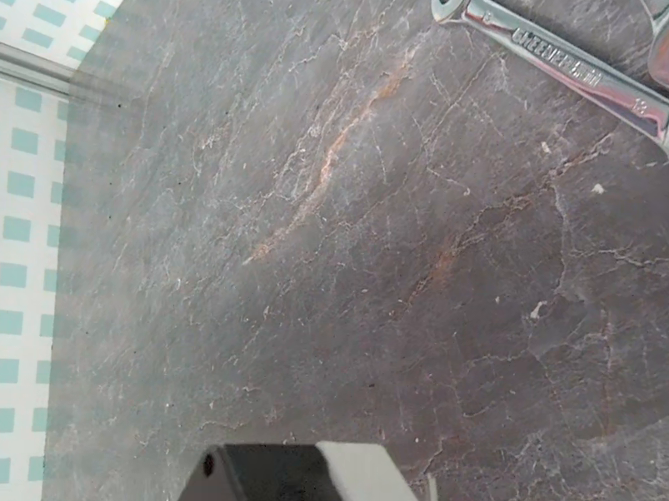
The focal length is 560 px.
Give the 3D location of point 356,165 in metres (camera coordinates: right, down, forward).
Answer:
(0.014, -0.042, 0.313)

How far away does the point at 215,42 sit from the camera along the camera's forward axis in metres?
0.489

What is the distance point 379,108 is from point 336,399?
0.473ft

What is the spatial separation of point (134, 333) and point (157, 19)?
0.282m

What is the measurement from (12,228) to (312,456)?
86.7 centimetres

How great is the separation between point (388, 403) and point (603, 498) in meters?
0.114

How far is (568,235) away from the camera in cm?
19.7

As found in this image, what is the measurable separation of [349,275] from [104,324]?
0.400 meters

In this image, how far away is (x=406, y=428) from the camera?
24.9 cm

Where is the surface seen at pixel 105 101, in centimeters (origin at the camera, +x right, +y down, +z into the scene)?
(-24.7, -15.2, 72.0)

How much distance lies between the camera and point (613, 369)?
0.568 feet

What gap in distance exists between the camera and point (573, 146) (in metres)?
0.202

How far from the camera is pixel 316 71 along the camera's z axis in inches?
14.20

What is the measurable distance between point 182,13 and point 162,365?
291mm

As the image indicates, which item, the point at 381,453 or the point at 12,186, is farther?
the point at 12,186

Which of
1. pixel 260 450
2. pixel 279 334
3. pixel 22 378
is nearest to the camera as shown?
pixel 260 450

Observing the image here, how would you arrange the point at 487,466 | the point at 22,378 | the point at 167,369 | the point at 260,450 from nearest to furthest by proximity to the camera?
the point at 260,450, the point at 487,466, the point at 167,369, the point at 22,378

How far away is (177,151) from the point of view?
0.524 metres

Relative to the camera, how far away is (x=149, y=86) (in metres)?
0.601

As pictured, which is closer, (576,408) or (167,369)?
(576,408)

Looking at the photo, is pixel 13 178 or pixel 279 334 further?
pixel 13 178

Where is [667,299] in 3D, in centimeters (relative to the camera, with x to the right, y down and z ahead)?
(10.7, 1.4, 16.2)

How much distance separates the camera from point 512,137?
0.227 m
